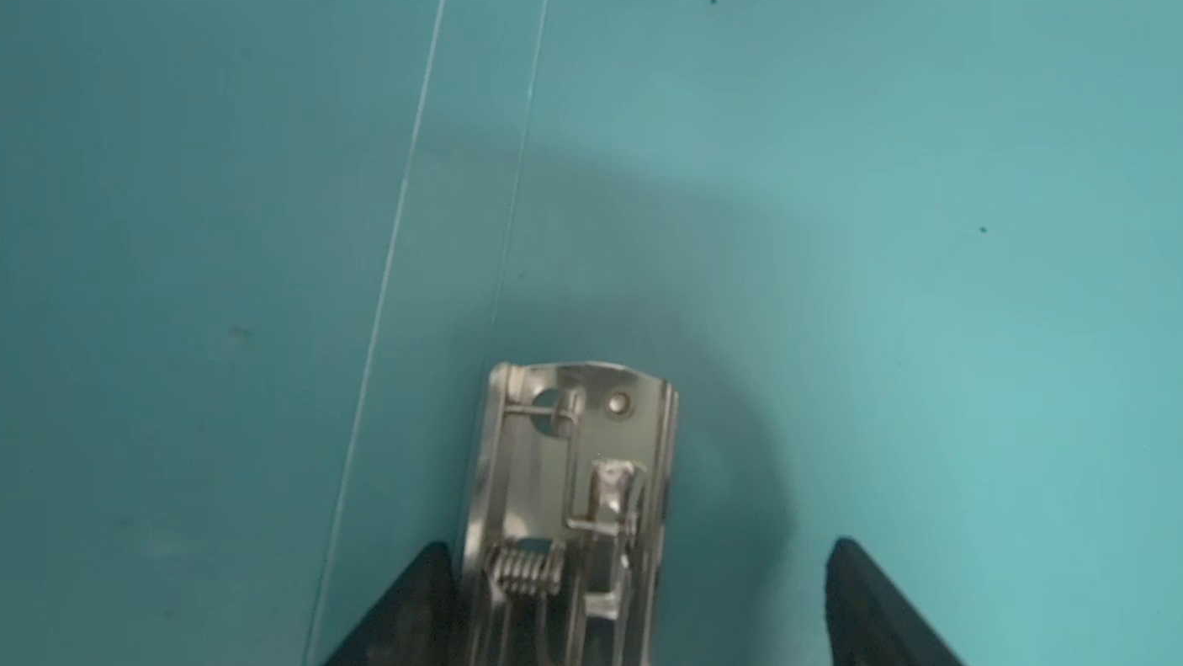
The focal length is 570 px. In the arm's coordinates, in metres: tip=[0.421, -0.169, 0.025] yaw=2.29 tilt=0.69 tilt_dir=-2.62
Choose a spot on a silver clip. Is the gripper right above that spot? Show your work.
Silver clip: at (574, 448)
Spot straight below the gripper: (630, 570)
Offset right in the image ≈ -0.010 m
Offset up in the image ≈ 0.019 m
Image right, in the arm's axes = (cos(yaw), sin(yaw)) = (cos(2.29), sin(2.29)) = (-0.659, 0.752)
Image up, in the arm's axes = (-sin(yaw), cos(yaw)) = (-0.752, -0.659)
Move = offset right * image right + offset up * image up = -0.010 * (-0.659, 0.752) + 0.019 * (-0.752, -0.659) = (-0.008, -0.020) m
Goal = tip + move = (0.421, -0.169) + (-0.008, -0.020) = (0.413, -0.189) m
Length of the move = sqrt((-0.008)^2 + (-0.020)^2) = 0.022 m
Lined up (within 0.02 m)? 0.022 >= 0.02, so no
